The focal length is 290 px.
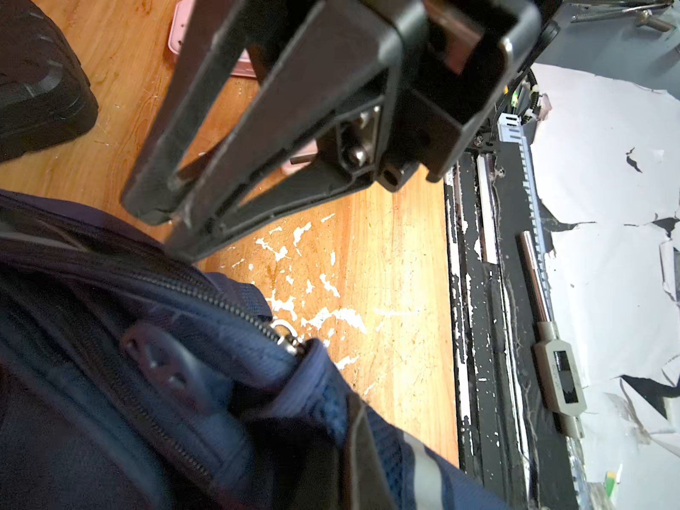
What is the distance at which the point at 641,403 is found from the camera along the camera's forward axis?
1.078 feet

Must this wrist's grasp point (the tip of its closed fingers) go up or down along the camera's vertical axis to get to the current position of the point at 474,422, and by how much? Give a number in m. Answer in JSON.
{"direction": "down", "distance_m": 0.115}

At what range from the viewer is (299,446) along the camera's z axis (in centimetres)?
8.7

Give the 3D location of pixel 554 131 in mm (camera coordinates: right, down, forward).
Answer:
(320, -172, 422)

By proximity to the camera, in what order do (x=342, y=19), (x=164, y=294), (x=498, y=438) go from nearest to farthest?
(x=342, y=19)
(x=164, y=294)
(x=498, y=438)

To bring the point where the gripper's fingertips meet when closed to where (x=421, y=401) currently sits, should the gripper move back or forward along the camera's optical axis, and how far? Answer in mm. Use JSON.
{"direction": "forward", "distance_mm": 203}

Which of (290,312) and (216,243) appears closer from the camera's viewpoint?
(216,243)

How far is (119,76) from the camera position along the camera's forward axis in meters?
0.354

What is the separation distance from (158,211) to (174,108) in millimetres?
34

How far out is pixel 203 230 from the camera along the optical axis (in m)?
0.087

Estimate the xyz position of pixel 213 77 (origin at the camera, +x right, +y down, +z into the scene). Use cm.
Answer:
(-3.7, -4.8, 8.1)

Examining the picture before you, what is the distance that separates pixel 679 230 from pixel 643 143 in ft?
0.447

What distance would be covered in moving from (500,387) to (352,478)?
316mm

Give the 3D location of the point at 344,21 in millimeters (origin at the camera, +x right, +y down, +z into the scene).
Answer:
(1, -50, 64)

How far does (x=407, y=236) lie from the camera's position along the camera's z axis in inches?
13.64

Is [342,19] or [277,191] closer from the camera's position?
[342,19]

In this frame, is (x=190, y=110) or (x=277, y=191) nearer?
(x=190, y=110)

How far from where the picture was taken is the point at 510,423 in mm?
305

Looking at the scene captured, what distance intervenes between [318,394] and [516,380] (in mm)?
322

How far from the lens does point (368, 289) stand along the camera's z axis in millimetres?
323

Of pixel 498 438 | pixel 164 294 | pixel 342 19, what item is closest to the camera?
pixel 342 19

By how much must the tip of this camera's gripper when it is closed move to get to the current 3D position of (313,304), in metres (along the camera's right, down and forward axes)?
(-0.028, 0.002, 0.215)

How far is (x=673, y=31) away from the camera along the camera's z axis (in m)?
0.530

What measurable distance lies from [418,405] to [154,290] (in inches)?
11.22

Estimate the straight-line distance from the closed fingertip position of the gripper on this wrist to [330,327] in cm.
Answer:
21.2

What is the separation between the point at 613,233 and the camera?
388mm

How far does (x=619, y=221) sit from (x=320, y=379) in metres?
0.507
